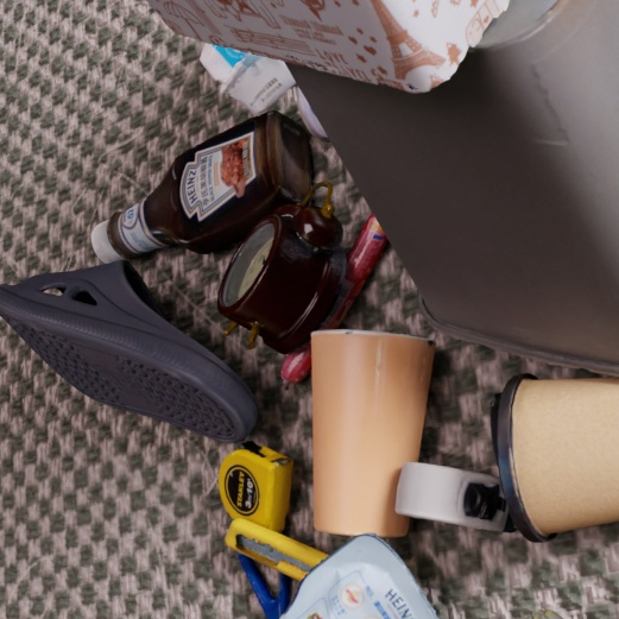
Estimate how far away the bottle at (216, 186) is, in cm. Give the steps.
Edges: (102, 262), (309, 135)
Physical span ~ 18.1 cm
Span in pixels = sqrt((309 - 102)**2 + (262 - 135)**2) = 243 px
Focal length ~ 1090 px
Distance from the camera = focal length * physical span / span in pixels = 1090 * 18.1 / 243 = 81.2 cm
